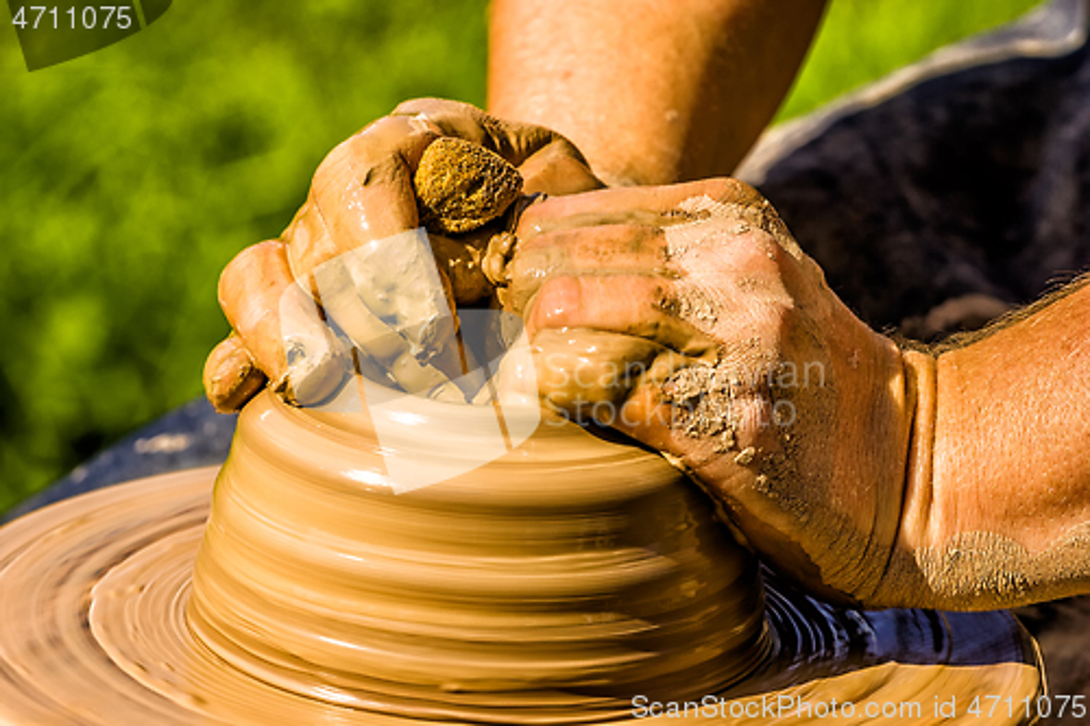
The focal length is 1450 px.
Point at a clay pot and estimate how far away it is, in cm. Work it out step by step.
Position in the image: (467, 570)
Edge pixels: (206, 535), (759, 605)
Apparent size = sqrt((759 - 206)^2 + (605 - 535)^2) = 557 px
Actual size: about 18.0 cm
Distance from the camera = focal length * actual size / apparent size = 1450 * 18.0 / 557 = 46.9 cm
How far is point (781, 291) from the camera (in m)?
0.487
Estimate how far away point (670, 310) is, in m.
0.474
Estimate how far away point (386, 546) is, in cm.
46.3
